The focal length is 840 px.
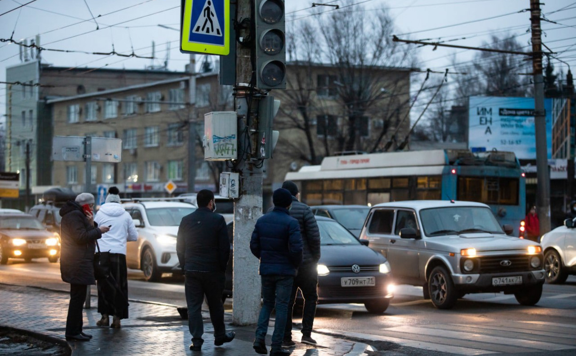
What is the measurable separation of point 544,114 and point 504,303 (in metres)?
11.5

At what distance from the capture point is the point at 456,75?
7206 centimetres

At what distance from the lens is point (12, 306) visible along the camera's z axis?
1292 cm

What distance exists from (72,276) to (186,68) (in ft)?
185

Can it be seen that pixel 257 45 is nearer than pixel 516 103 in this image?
Yes

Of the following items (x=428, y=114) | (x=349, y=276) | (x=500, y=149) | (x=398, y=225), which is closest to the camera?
(x=349, y=276)

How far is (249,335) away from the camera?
970 centimetres

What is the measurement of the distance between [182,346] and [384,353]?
213 centimetres

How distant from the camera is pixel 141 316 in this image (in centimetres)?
1196

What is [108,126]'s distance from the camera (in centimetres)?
6944

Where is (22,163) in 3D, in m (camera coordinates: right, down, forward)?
(-24.09, -1.31, 76.75)

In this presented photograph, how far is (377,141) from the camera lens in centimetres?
4534

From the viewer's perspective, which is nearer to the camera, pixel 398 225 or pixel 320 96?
pixel 398 225

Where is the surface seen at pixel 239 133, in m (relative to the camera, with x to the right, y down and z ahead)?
(-0.59, -0.55, 10.40)

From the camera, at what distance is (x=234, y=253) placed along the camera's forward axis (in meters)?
10.4

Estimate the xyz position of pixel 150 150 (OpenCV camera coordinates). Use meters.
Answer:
(-10.84, -2.13, 66.38)

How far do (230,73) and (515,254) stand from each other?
576 centimetres

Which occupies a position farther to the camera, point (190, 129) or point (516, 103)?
point (516, 103)

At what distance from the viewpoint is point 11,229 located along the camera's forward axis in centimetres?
2606

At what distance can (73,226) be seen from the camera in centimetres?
935

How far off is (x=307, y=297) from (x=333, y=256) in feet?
12.1

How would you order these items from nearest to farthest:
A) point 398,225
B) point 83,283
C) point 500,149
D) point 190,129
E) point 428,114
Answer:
point 83,283, point 398,225, point 190,129, point 500,149, point 428,114

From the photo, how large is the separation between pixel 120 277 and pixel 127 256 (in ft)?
33.3
